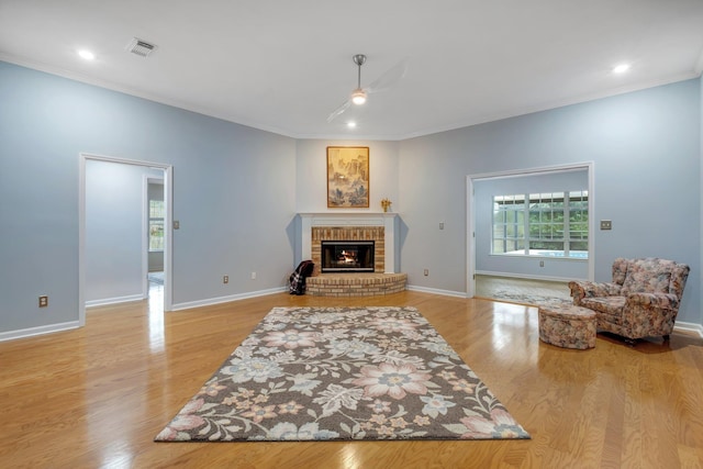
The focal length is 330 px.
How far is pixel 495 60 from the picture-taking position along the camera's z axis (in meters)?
3.60

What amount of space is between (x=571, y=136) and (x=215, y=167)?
542 centimetres

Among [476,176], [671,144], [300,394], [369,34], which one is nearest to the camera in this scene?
[300,394]

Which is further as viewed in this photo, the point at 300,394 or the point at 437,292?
the point at 437,292

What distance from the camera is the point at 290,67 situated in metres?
3.75

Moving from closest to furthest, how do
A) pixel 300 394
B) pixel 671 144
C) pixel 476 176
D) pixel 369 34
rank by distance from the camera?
1. pixel 300 394
2. pixel 369 34
3. pixel 671 144
4. pixel 476 176

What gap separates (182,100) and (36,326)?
338 cm

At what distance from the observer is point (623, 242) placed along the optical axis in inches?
170

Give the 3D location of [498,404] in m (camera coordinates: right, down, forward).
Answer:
(1.00, 1.16, 2.23)

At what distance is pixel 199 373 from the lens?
2717 millimetres

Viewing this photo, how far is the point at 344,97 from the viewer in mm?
4621

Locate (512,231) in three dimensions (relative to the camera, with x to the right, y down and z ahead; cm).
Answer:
(428, -9, 865)

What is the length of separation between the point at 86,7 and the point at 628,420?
5.09 metres

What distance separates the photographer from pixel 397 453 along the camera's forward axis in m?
1.76

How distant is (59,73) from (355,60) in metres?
3.46

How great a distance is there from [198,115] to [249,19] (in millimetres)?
2675

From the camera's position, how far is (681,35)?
3115mm

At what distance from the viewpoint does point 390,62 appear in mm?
3609

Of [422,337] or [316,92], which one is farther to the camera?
[316,92]

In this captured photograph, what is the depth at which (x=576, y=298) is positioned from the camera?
393 cm

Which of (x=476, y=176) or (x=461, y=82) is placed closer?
(x=461, y=82)

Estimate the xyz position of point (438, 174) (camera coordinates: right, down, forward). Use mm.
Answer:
(1635, -1131, 6094)

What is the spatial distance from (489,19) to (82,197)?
494cm
